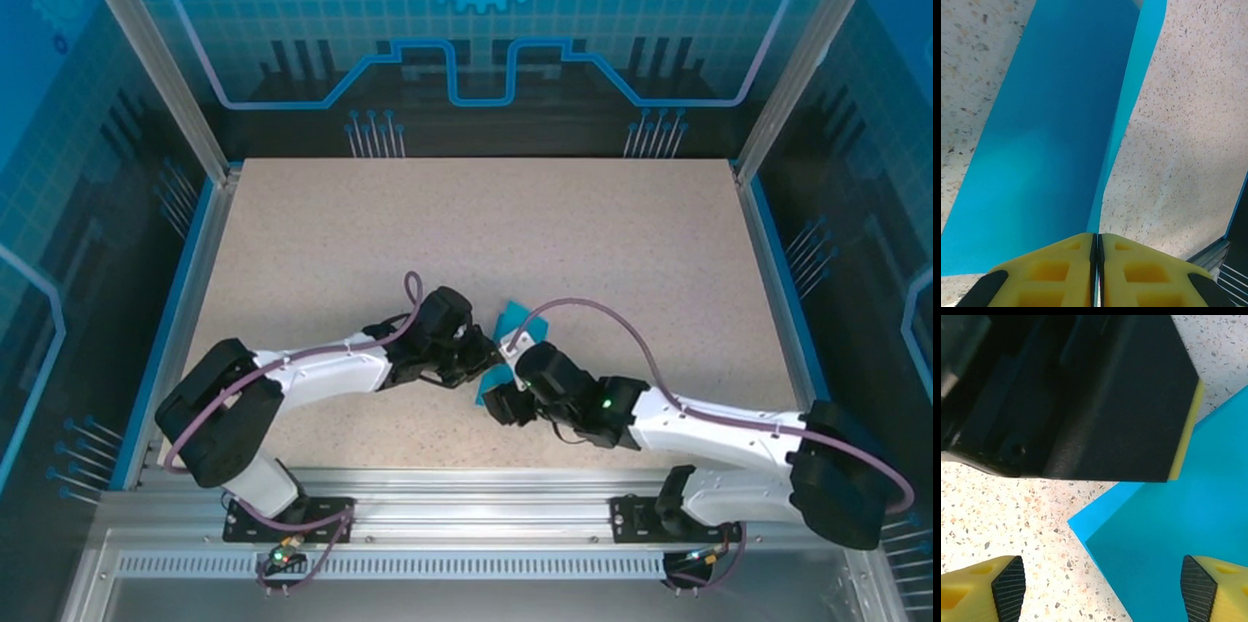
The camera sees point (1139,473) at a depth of 0.077 m.
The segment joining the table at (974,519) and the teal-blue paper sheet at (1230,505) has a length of 0.172 m.
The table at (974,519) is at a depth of 0.203 m.
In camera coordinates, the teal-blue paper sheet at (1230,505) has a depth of 0.179 m.
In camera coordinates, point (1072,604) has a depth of 0.177 m.
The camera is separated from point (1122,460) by 0.072 m.
